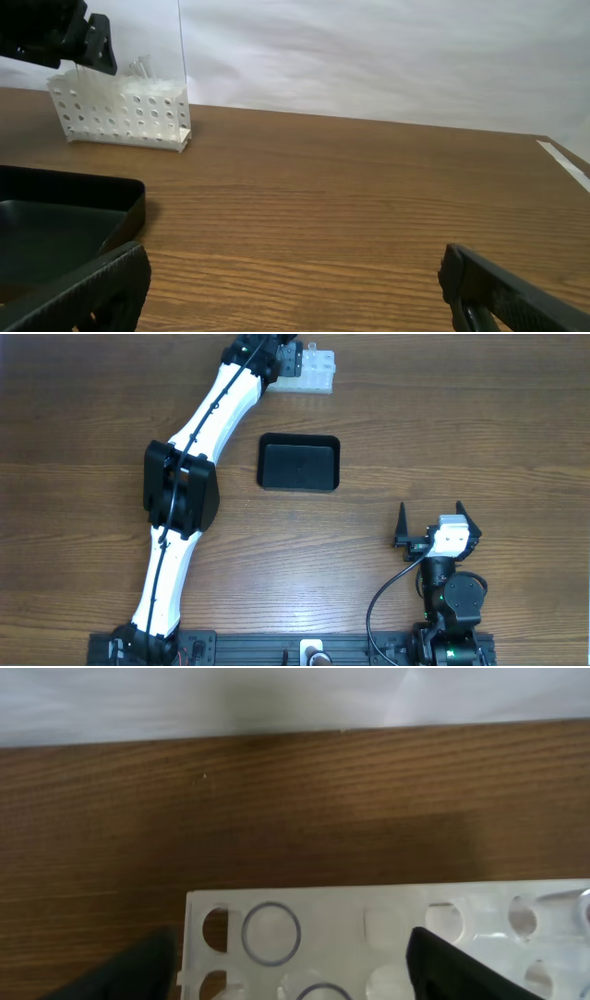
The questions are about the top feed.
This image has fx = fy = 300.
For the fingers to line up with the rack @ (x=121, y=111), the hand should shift 25 cm left.
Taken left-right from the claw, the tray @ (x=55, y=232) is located 25 cm left.
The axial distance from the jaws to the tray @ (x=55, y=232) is 16 cm.
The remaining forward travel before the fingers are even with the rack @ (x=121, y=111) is 34 cm.
